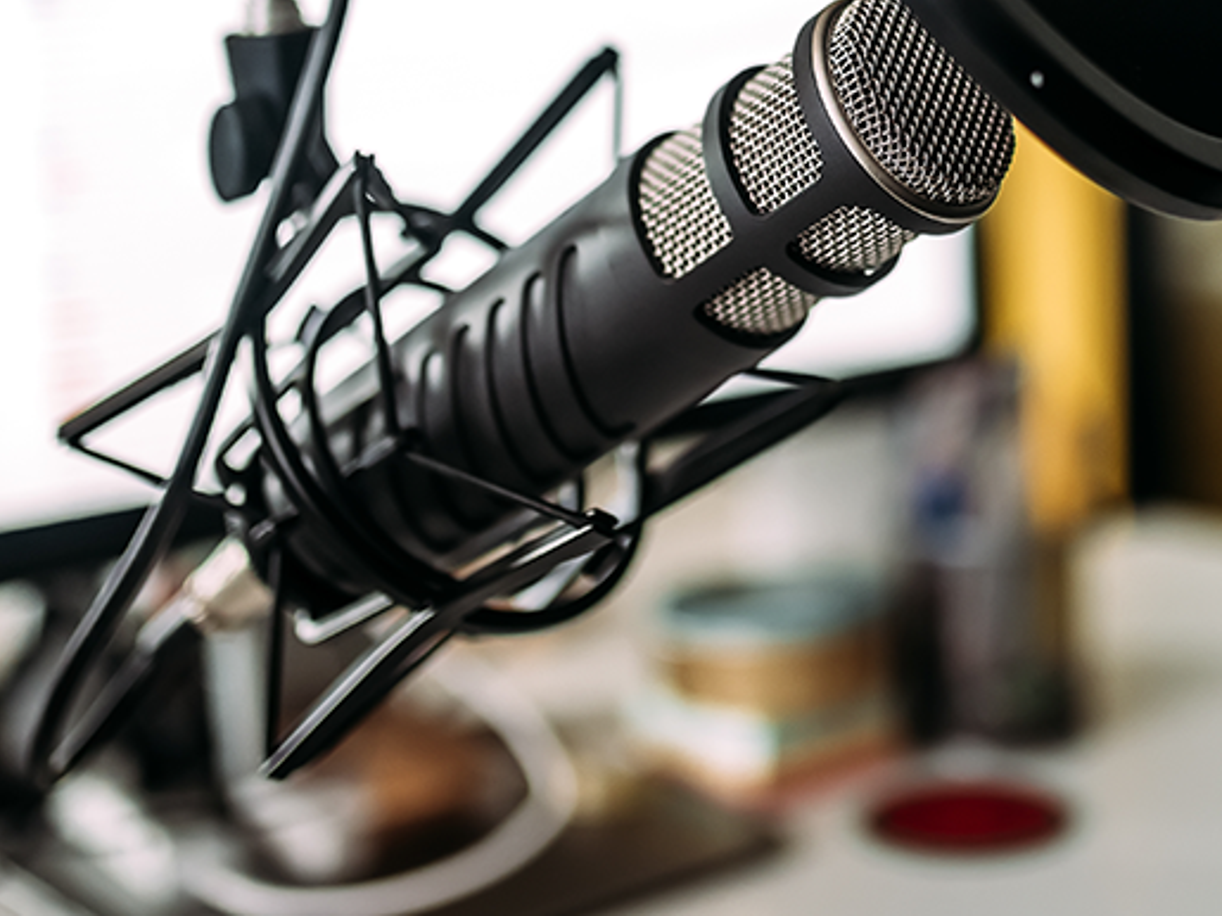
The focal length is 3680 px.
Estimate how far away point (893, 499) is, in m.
1.411
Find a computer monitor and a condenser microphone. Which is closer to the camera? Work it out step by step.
Computer monitor: at (93, 79), depth ≈ 121.2 cm
Condenser microphone: at (632, 304), depth ≈ 90.9 cm
Compare the depths: 90.9 < 121.2
Closer to the camera: condenser microphone
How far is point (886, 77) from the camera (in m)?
0.859
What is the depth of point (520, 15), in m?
1.300
